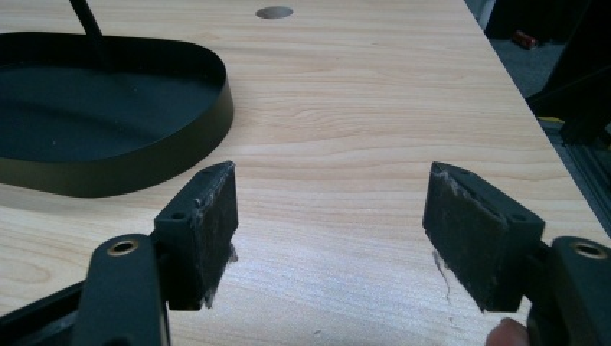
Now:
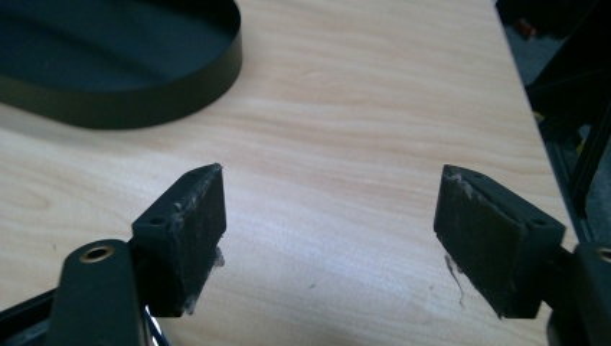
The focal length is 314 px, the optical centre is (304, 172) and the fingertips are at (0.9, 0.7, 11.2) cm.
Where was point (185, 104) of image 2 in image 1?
[180, 160]
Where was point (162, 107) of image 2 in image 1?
[156, 166]
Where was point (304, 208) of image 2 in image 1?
[303, 248]
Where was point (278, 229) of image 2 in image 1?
[277, 274]
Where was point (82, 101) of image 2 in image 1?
[80, 171]
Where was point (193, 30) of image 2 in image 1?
[187, 91]
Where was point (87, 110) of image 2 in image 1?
[85, 179]
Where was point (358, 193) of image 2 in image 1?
[358, 225]
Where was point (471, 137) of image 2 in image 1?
[473, 151]
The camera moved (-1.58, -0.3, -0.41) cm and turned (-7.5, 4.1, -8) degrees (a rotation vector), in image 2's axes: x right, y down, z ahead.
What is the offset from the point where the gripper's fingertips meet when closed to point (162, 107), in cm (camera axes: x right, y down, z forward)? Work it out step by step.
Same point in image 1: (156, 166)
Lens distortion: small
With the camera's turn undone = (156, 166) rotated by (7.5, -4.1, 8) degrees = (130, 100)
Shift in x = 130 − 162 = -32 px
Pixels from centre = 130 − 304 = -174 px
Depth = (focal length × move right − pixels from centre × move ahead) / shift = (314 × (-1.58) − (-174) × (-0.41)) / (-32) = (-496.12 − 71.34) / (-32) = -567.46 / (-32) = 17.7 cm
Right of the camera = (x − centre x) × depth / focal length = (162 − 304) × 17.7 / 314 = -8.0 cm
Down from the camera = (y − centre y) × depth / focal length = (107 − 172) × 17.7 / 314 = -3.7 cm
From the fingertips = (right, down, depth) − fingertips = (-8.0, -3.7, 17.7) − (0.9, 0.7, 11.2) = (-8.9, -4.4, 6.5) cm
Is that point where the fingertips would close? no
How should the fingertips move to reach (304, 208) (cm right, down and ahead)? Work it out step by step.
Same point in image 1: (303, 248)
Lens distortion: small
With the camera's turn undone = (303, 248) rotated by (7.5, -4.1, 8) degrees = (273, 204)
Shift in x = 273 − 304 = -31 px
Pixels from centre = 273 − 304 = -31 px
Depth = (focal length × move right − pixels from centre × move ahead) / shift = (314 × (-1.58) − (-31) × (-0.41)) / (-31) = (-496.12 − 12.71) / (-31) = -508.83 / (-31) = 16.4 cm
Right of the camera = (x − centre x) × depth / focal length = (304 − 304) × 16.4 / 314 = 0.0 cm
Down from the camera = (y − centre y) × depth / focal length = (208 − 172) × 16.4 / 314 = 1.9 cm
From the fingertips = (right, down, depth) − fingertips = (0.0, 1.9, 16.4) − (0.9, 0.7, 11.2) = (-0.9, 1.2, 5.2) cm
Is that point where the fingertips would close? no
